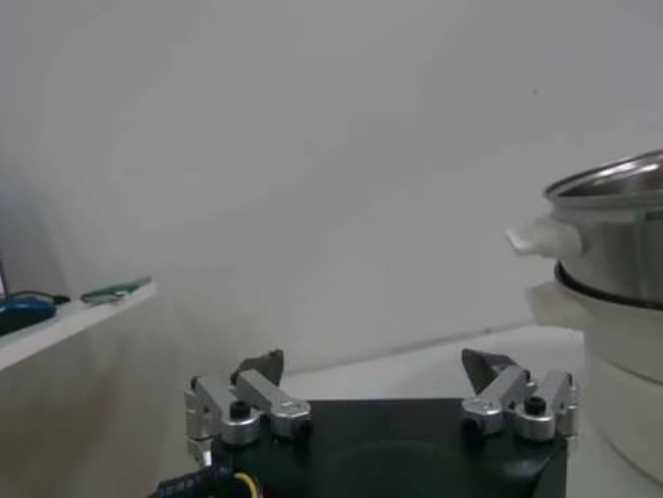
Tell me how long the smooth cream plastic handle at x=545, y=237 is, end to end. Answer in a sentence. The actual length of the smooth cream plastic handle at x=545, y=237 is close to 5.3 centimeters.
